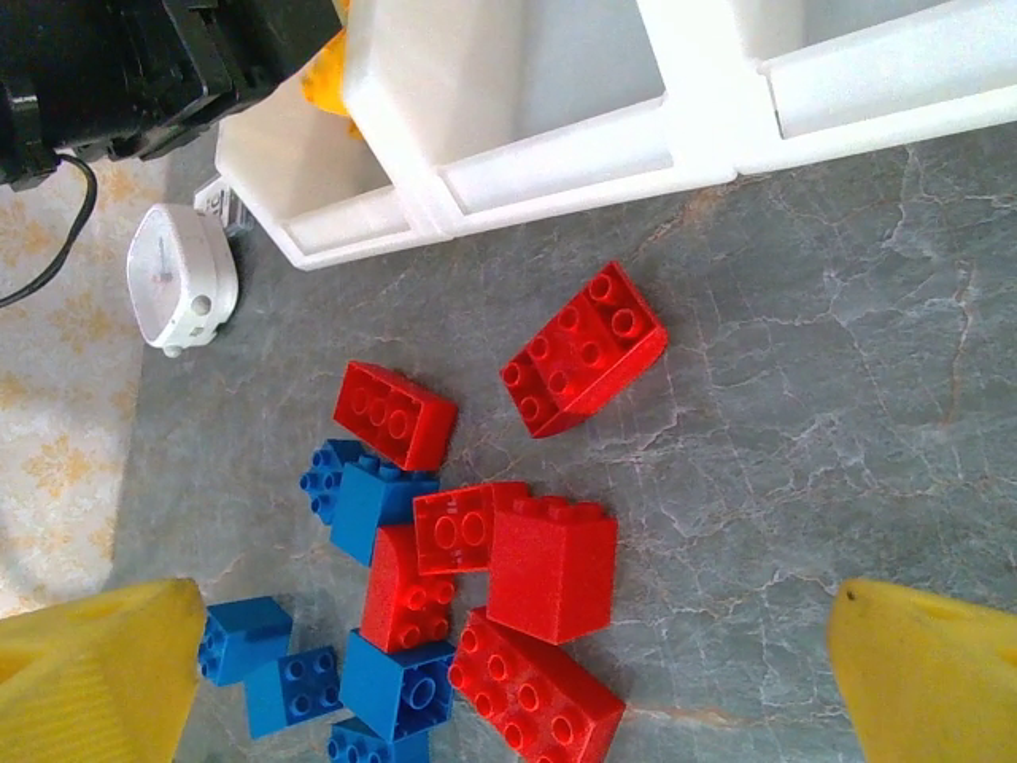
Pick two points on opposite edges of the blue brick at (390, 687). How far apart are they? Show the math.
Actual size: about 4.6 cm
Opposite edges: (343, 681), (450, 696)
Apparent size = sqrt((450 - 343)^2 + (696 - 681)^2) = 108 px
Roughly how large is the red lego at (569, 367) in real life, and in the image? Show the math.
Actual size: about 6.0 cm
Opposite edges: (519, 411), (644, 302)
Apparent size = sqrt((644 - 519)^2 + (411 - 302)^2) = 166 px
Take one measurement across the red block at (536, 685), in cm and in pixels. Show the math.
Actual size: about 3.5 cm
Opposite edges: (499, 731), (563, 654)
Apparent size = sqrt((563 - 499)^2 + (731 - 654)^2) = 100 px
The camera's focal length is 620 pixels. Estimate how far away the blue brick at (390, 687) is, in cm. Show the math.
Depth = focal length * actual size / apparent size = 620 * 4.6 / 108 = 26.4 cm
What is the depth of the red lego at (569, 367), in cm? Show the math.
Depth = focal length * actual size / apparent size = 620 * 6.0 / 166 = 22.4 cm
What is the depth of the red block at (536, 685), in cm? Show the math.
Depth = focal length * actual size / apparent size = 620 * 3.5 / 100 = 21.7 cm
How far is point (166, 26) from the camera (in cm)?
17.7
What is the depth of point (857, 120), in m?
0.151
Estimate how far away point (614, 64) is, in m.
0.243
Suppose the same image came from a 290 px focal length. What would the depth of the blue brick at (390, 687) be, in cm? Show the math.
Depth = focal length * actual size / apparent size = 290 * 4.6 / 108 = 12.4 cm
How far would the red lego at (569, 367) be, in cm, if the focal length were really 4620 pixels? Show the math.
Depth = focal length * actual size / apparent size = 4620 * 6.0 / 166 = 167.0 cm
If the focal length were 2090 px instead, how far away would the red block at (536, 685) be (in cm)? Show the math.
Depth = focal length * actual size / apparent size = 2090 * 3.5 / 100 = 73.2 cm
